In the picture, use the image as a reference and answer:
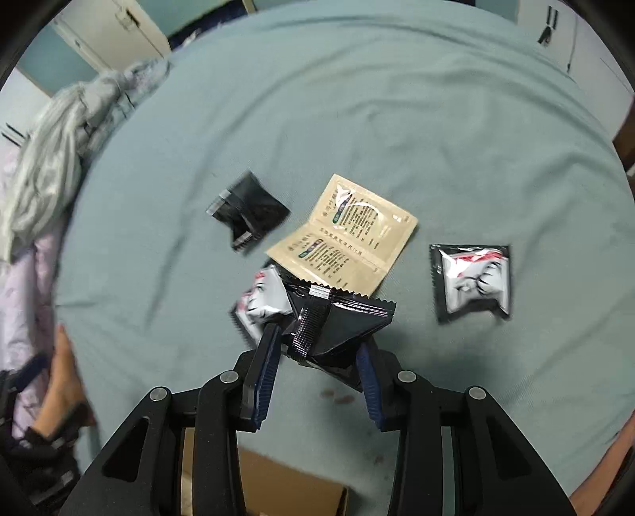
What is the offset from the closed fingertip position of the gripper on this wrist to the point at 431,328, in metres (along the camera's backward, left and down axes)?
(-0.034, -0.083, 0.008)

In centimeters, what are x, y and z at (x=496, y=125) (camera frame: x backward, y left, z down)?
(-18.4, -19.9, -15.6)

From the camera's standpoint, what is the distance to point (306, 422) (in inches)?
6.79

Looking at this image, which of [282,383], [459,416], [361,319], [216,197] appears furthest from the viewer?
[216,197]

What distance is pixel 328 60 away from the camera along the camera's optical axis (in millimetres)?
265

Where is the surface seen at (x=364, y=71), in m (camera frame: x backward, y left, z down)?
(-0.243, -0.064, -0.254)

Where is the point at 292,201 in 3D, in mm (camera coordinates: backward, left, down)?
(-217, 21, -60)

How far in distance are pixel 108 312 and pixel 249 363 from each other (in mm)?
318

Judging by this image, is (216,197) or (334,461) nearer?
(334,461)

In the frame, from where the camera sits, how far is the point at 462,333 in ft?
0.510

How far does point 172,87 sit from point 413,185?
0.574m

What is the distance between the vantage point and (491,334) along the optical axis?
14.8 cm

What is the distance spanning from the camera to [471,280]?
147mm

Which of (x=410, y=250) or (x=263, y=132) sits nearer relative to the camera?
(x=410, y=250)

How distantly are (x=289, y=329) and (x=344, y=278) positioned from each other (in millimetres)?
61

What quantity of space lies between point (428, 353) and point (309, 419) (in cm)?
10.6

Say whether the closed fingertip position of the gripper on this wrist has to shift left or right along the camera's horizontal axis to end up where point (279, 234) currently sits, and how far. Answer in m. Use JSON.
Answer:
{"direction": "left", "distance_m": 0.031}

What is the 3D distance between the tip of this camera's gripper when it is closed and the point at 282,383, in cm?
8.7

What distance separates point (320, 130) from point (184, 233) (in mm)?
181

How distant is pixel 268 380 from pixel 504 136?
300 mm

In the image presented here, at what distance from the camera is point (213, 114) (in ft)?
0.949

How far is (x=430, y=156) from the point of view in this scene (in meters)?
0.194

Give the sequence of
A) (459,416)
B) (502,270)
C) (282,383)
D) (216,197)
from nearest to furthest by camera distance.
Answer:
(459,416)
(502,270)
(282,383)
(216,197)

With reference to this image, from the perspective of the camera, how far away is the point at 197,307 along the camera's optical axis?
220mm

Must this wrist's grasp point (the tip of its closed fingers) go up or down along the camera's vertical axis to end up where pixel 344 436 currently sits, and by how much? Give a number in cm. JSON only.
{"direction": "down", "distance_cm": 9.6}

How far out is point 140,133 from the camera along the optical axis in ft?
1.165

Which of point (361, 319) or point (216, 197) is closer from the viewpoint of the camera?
point (361, 319)
